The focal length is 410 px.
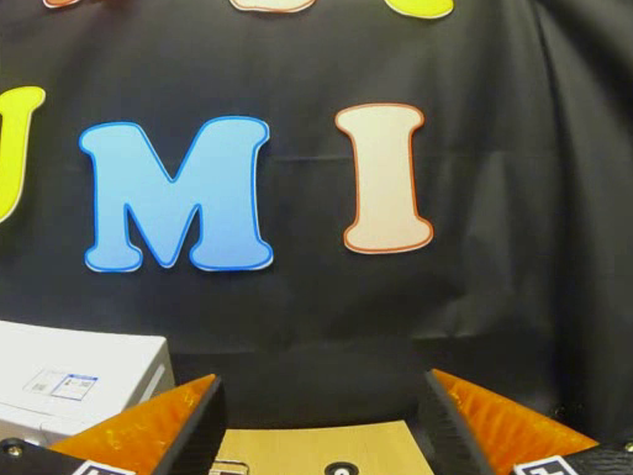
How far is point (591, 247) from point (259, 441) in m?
0.727

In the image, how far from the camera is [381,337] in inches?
28.75

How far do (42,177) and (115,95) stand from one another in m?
0.223

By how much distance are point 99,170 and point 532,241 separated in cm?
84.7

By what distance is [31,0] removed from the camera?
0.535 m

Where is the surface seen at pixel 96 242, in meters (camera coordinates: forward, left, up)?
(0.647, 0.403, -0.016)

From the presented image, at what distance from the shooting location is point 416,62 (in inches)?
27.83

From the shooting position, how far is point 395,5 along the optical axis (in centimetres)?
68.5

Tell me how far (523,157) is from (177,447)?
2.654 feet

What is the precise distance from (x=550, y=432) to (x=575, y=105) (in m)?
0.771

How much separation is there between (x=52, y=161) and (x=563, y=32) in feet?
3.514

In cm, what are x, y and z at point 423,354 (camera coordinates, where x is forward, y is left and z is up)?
(73.4, -21.1, -26.6)

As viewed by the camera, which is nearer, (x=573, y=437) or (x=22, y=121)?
(x=573, y=437)

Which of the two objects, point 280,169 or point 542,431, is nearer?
point 542,431

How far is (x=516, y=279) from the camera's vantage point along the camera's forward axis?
28.50 inches

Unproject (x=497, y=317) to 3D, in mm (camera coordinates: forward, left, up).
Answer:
(728, -366, -190)

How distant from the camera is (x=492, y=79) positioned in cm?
71.1

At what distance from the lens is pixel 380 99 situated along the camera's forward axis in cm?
70.5

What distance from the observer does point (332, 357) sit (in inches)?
28.36

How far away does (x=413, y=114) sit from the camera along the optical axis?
0.715 meters

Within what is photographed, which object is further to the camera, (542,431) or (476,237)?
(476,237)
